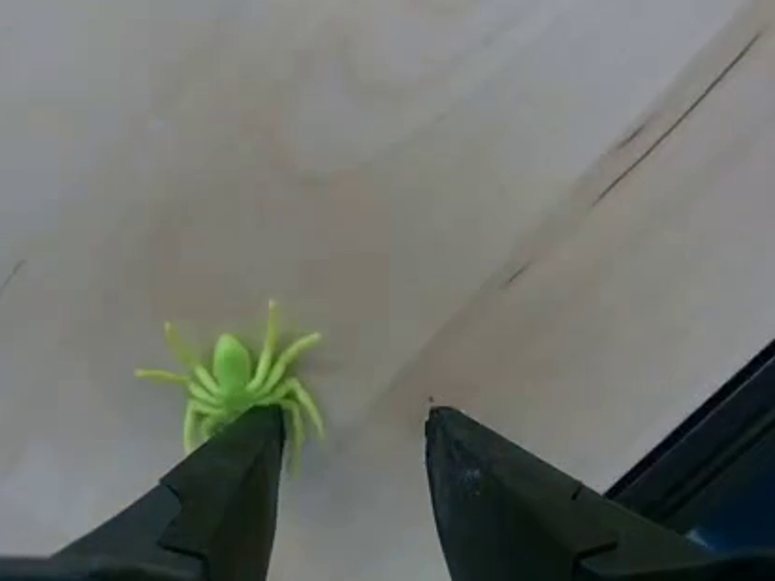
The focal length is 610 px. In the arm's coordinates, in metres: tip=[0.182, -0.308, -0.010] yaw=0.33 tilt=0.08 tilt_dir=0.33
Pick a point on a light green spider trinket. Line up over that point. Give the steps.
Light green spider trinket: pixel (234, 376)
Spot straight below the gripper: (358, 435)
Error right in the picture ≈ -0.022 m
Error up in the picture ≈ 0.013 m
Picture right, in the arm's axes = (cos(yaw), sin(yaw)) = (cos(0.33), sin(0.33)) = (0.946, 0.324)
Picture up, in the arm's axes = (-sin(yaw), cos(yaw)) = (-0.324, 0.946)
Move = error right × picture right + error up × picture up = -0.022 × (0.946, 0.324) + 0.013 × (-0.324, 0.946) = (-0.025, 0.005) m
Target = tip + move = (0.182, -0.308) + (-0.025, 0.005) = (0.157, -0.303) m
Length of the move = √((-0.025)² + 0.005²) = 0.025 m
Already lined up (within 0.02 m)? 0.025 ≥ 0.02, so no
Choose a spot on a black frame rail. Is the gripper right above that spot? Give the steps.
Black frame rail: pixel (770, 392)
Spot straight below the gripper: (358, 435)
Error right in the picture ≈ 0.077 m
Error up in the picture ≈ 0.005 m
Picture right, in the arm's axes = (cos(yaw), sin(yaw)) = (cos(0.33), sin(0.33)) = (0.946, 0.324)
Picture up, in the arm's axes = (-sin(yaw), cos(yaw)) = (-0.324, 0.946)
Move = error right × picture right + error up × picture up = 0.077 × (0.946, 0.324) + 0.005 × (-0.324, 0.946) = (0.071, 0.030) m
Target = tip + move = (0.182, -0.308) + (0.071, 0.030) = (0.253, -0.278) m
Length of the move = √(0.071² + 0.030²) = 0.077 m
Lined up (within 0.02 m)? 0.077 ≥ 0.02, so no
